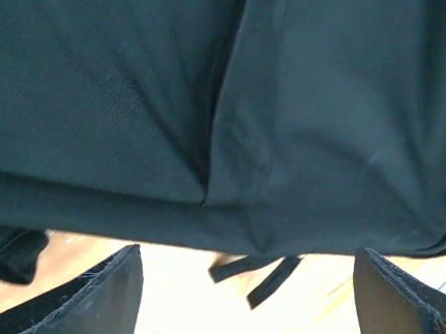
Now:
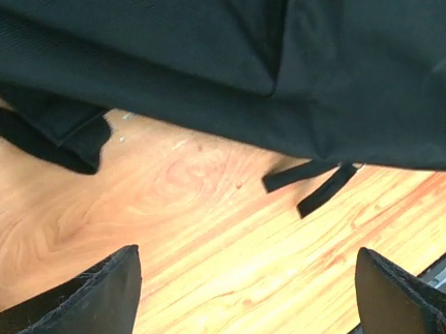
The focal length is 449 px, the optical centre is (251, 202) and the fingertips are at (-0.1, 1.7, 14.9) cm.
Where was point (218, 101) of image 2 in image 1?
[153, 211]
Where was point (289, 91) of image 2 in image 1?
[220, 198]
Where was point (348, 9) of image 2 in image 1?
[280, 114]
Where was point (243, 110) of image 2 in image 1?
[176, 218]
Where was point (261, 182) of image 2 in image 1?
[207, 273]
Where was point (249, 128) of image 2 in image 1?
[185, 233]
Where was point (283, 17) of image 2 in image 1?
[210, 131]
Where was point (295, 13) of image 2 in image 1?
[224, 126]
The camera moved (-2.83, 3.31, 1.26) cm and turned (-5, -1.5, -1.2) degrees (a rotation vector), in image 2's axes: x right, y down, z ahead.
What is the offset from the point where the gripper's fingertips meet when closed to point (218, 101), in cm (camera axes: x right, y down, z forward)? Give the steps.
Same point in image 1: (153, 211)
Lens distortion: small
Corrected for the turn = (153, 211) rotated by (5, 1.5, 1.2) degrees = (165, 170)
Parallax in y = 170 - 101 = 69 px
Pixels from centre = 170 - 202 = -32 px
Depth = (focal length · move down - pixels from centre · move ahead) / parallax = (449 · 3.31 - (-32) · 1.26) / 69 = (1486.19 - (-40.32)) / 69 = 1526.51 / 69 = 22.1 cm
Right of the camera = (x - centre x) · depth / focal length = (218 - 251) · 22.1 / 449 = -1.6 cm
Down from the camera = (y - centre y) · depth / focal length = (101 - 202) · 22.1 / 449 = -5.0 cm
Offset = (right, down, depth) - fingertips = (-1.6, -5.0, 22.1) - (-0.1, 1.7, 14.9) = (-1.5, -6.7, 7.2) cm
Between the fingers? no
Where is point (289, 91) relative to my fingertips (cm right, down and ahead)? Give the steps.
Same point in image 1: (220, 198)
Lens distortion: small
Corrected for the turn = (220, 198) rotated by (5, 1.5, 1.2) degrees = (232, 158)
Parallax in y = 158 - 91 = 67 px
Pixels from centre = 158 - 202 = -44 px
Depth = (focal length · move down - pixels from centre · move ahead) / parallax = (449 · 3.31 - (-44) · 1.26) / 67 = (1486.19 - (-55.44)) / 67 = 1541.63 / 67 = 23.0 cm
Right of the camera = (x - centre x) · depth / focal length = (289 - 251) · 23.0 / 449 = 1.9 cm
Down from the camera = (y - centre y) · depth / focal length = (91 - 202) · 23.0 / 449 = -5.7 cm
Offset = (right, down, depth) - fingertips = (1.9, -5.7, 23.0) - (-0.1, 1.7, 14.9) = (2.0, -7.4, 8.1) cm
Between the fingers? no
